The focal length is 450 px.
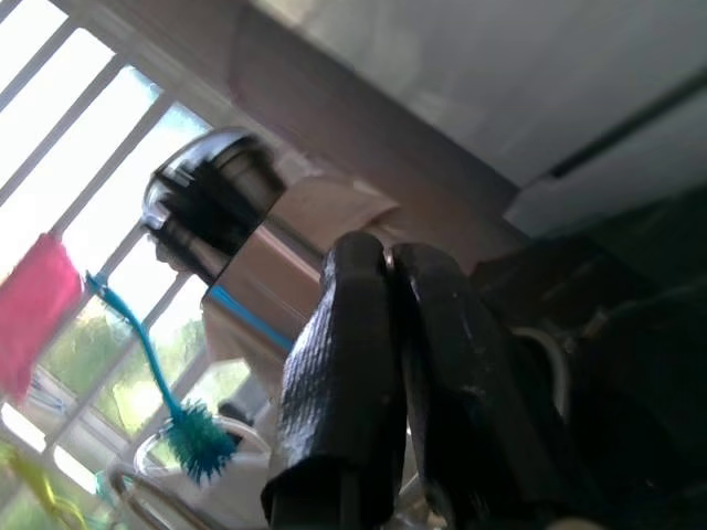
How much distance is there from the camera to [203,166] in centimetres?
44.4

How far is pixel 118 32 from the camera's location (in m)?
0.740

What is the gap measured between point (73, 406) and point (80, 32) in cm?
62.2

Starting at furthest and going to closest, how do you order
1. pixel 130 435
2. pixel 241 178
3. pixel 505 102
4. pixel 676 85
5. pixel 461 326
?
pixel 130 435
pixel 241 178
pixel 505 102
pixel 676 85
pixel 461 326

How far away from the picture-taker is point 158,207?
44.3cm

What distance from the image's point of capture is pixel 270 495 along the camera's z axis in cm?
5.8

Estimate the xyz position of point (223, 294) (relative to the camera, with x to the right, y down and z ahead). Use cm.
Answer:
(-11.6, 3.3, 39.3)

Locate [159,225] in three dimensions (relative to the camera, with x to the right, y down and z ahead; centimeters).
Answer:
(-19.2, -3.2, 43.4)

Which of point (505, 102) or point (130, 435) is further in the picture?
point (130, 435)

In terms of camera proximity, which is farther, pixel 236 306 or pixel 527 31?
pixel 236 306

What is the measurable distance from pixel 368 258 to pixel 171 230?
0.389m

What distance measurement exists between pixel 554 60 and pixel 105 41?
0.752 metres

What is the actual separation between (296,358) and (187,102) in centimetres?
75.8

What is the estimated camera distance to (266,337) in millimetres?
388

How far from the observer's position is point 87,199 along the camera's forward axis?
2.261ft

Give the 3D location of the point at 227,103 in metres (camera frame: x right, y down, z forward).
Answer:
(-0.204, -0.253, 0.711)

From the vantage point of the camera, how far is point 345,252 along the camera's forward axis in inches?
3.36

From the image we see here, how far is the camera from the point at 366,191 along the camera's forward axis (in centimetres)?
49.9

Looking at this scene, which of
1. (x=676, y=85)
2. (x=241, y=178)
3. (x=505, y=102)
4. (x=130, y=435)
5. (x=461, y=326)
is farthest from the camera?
(x=130, y=435)

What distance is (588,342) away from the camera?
0.230 metres

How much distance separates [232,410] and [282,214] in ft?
1.214

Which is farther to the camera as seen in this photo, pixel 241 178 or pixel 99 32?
pixel 99 32

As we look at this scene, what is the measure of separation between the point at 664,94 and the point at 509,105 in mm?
126
